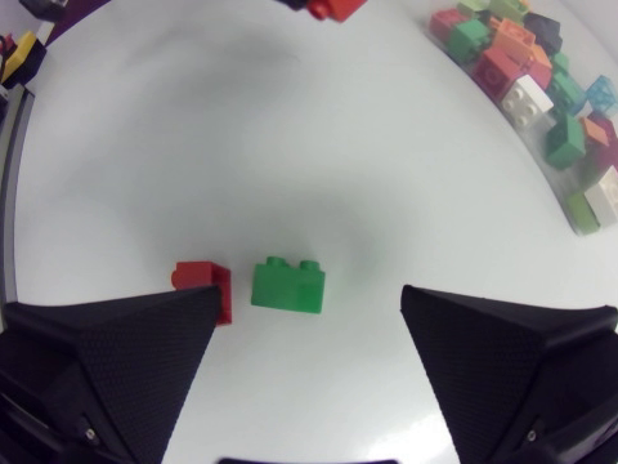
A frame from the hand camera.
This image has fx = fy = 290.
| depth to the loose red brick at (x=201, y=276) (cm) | 13.0 |
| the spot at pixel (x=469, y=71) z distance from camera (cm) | 18.7 |
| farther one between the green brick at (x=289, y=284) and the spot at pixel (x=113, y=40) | spot at pixel (x=113, y=40) |
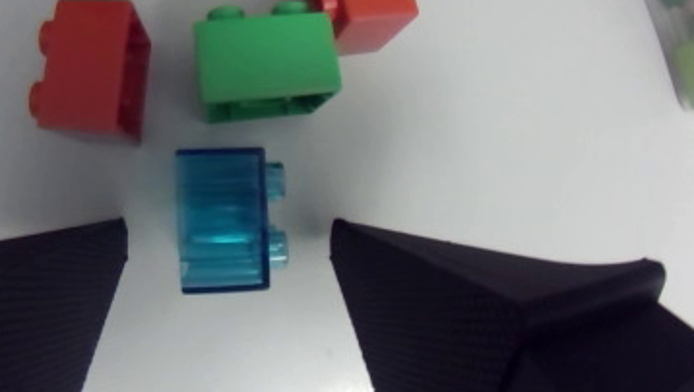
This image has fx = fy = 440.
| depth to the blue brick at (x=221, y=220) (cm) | 9.2 |
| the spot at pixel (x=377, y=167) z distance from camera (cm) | 13.2 |
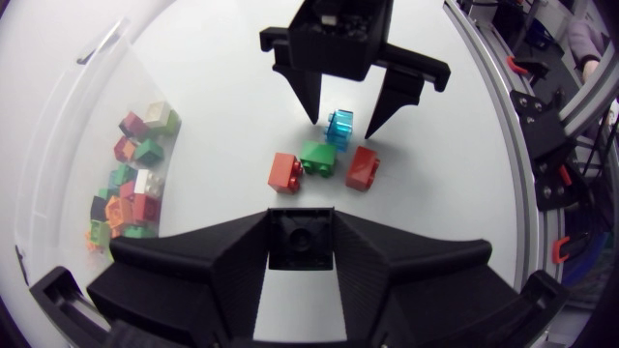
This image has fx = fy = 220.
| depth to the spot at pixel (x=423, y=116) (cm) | 23.0 |
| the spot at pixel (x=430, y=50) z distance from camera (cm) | 26.9 |
